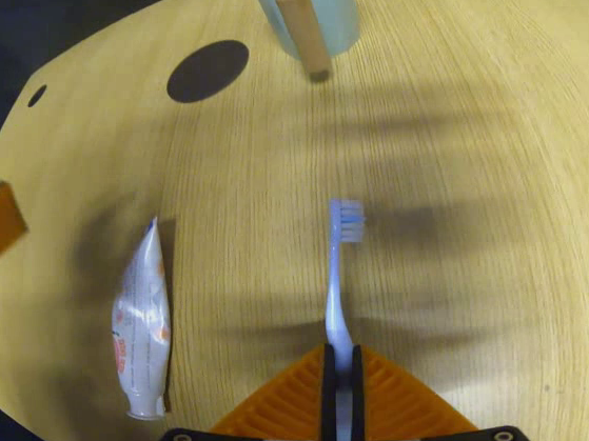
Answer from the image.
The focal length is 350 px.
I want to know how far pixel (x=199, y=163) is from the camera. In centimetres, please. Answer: 26.0 cm
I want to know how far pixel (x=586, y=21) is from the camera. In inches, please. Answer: 7.5 in
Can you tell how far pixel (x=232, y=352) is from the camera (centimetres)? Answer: 19.9 cm
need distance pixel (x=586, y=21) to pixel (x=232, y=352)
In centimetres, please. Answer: 48.0 cm
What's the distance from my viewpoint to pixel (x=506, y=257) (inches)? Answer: 6.5 in
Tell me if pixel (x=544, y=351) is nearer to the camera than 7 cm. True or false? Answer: false
